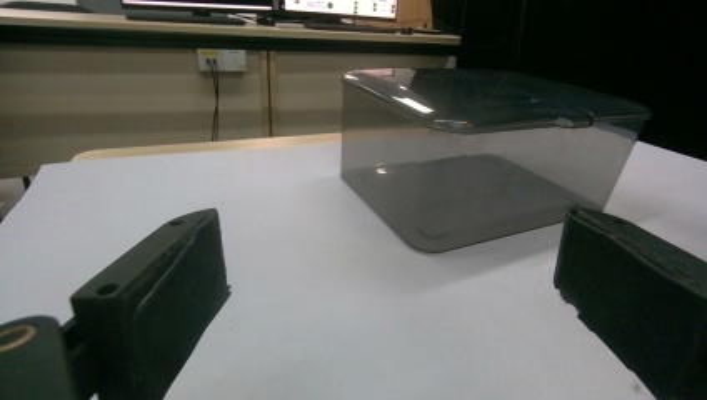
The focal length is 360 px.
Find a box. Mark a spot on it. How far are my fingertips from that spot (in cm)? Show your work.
Where the fingertips would meet: at (384, 224), depth ≈ 11.4 cm
Box: at (486, 159), depth ≈ 24.5 cm
Forward = object depth − fingertip depth = 24.5 − 11.4 = 13.1 cm
Right of the fingertips ≈ 8.0 cm
Down from the fingertips ≈ -3.5 cm
Straight-line distance = √(forward² + right² + down²) = √(13.1² + 8.0² + (-3.5)²) = 15.7 cm
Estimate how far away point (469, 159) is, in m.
0.24
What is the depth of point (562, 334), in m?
0.21
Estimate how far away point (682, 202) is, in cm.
38.5
